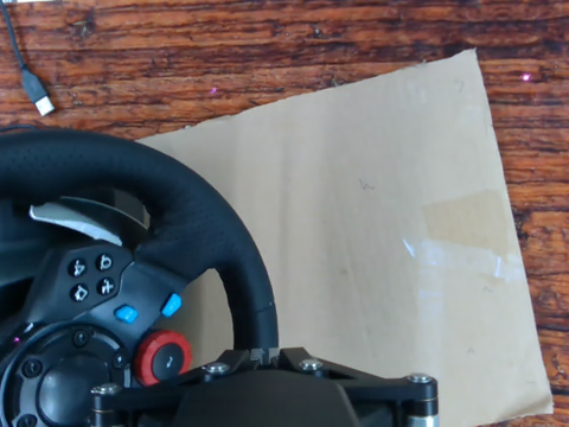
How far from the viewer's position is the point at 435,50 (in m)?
0.428

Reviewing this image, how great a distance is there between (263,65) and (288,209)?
0.388 ft

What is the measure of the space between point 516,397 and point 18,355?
1.234ft

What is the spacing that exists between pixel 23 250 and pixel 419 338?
30.5 centimetres

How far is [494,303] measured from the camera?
436 millimetres

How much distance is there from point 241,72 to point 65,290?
0.233 meters

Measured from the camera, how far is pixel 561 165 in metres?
0.429

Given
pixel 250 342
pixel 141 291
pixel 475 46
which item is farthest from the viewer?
pixel 475 46

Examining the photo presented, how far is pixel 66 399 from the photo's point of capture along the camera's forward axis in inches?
11.15

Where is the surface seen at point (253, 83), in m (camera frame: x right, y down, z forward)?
(-0.026, -0.106, 0.439)

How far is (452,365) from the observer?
17.40 inches

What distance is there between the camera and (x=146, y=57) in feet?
1.453

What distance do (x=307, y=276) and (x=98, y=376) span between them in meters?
0.196

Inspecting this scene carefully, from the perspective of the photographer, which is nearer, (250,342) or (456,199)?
(250,342)

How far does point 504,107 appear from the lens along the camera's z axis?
42.8 centimetres

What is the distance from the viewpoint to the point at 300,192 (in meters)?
0.438

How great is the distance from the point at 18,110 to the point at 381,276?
0.337m

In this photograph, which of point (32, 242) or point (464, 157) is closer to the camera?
point (32, 242)

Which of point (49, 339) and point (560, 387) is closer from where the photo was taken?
point (49, 339)

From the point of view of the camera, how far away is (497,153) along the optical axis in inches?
16.89

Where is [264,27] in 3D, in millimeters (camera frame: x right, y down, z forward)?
(-16, -150, 435)

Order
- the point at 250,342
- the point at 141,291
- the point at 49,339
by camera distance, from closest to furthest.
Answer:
the point at 49,339
the point at 141,291
the point at 250,342

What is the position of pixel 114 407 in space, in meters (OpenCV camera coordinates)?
(-0.040, 0.046, 0.126)
